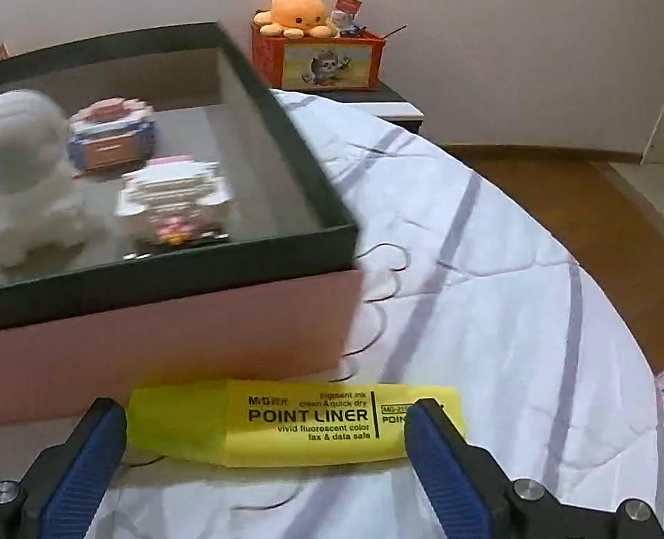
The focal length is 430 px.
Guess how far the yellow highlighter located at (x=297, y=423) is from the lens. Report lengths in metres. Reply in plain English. Roughly 0.114 meters from the viewpoint.
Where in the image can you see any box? (x=49, y=345)
